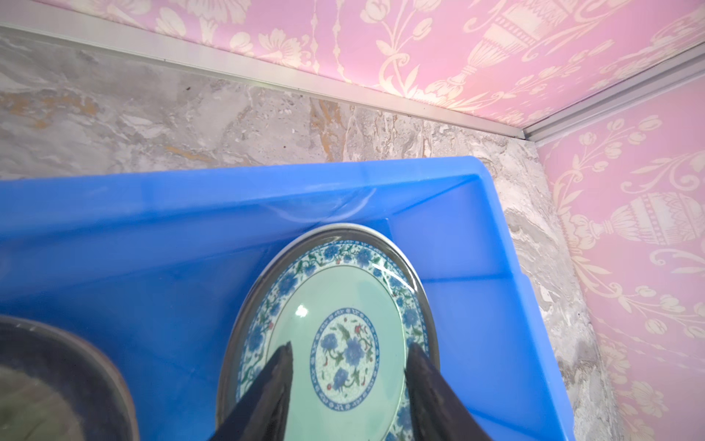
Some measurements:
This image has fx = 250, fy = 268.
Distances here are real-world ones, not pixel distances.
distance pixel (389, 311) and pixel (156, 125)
roughly 19.8 centimeters
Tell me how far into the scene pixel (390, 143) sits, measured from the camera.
roughly 26.8 centimeters
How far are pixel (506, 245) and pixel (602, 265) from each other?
roughly 48.8 centimeters
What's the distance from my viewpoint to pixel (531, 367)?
roughly 15.5 centimeters
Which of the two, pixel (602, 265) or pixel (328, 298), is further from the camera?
pixel (602, 265)
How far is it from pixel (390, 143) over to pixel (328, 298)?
roughly 17.4 centimeters
